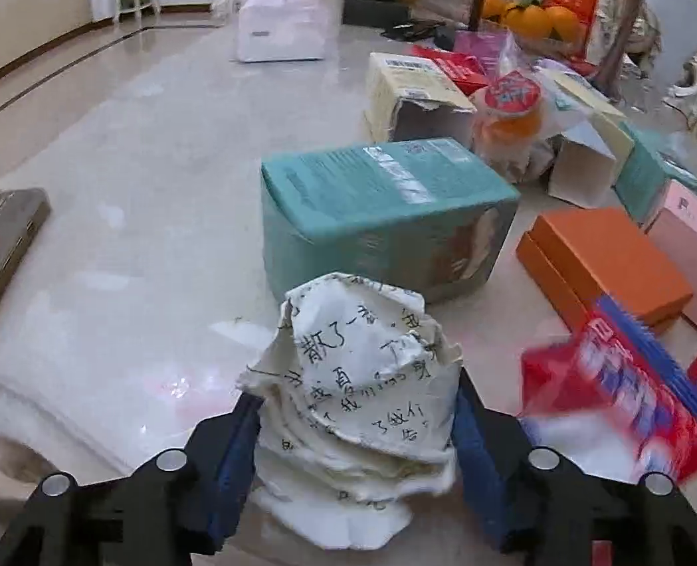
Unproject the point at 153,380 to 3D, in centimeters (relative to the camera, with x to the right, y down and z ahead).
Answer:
(-6.8, 3.4, 12.8)

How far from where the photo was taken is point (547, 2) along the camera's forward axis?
0.594 m

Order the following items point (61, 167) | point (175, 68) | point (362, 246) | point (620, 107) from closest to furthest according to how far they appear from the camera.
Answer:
1. point (362, 246)
2. point (61, 167)
3. point (175, 68)
4. point (620, 107)

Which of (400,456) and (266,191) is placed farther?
(266,191)

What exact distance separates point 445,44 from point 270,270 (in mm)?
461

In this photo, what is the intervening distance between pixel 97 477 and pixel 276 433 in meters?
0.069

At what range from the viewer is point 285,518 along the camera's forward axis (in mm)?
90

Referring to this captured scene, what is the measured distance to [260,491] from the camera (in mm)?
94

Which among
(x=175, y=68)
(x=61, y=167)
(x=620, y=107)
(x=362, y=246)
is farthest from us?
(x=620, y=107)

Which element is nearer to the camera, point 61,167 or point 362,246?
point 362,246

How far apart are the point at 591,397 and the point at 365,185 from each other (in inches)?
3.68

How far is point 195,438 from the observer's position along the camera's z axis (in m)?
0.086

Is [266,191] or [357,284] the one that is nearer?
[357,284]

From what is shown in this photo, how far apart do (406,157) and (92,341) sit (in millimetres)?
139

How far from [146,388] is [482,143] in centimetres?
19.6

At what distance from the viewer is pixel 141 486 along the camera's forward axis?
0.213ft

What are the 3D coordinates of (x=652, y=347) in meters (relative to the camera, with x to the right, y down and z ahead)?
(0.089, 0.019, 0.094)

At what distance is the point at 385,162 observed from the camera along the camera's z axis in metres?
0.141

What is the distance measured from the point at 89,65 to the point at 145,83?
240.9 cm

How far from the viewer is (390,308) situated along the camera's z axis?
10.2 centimetres

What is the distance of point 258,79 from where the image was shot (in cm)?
32.1

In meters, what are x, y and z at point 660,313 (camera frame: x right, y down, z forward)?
(0.137, 0.013, 0.141)

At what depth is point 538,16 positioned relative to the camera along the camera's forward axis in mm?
466
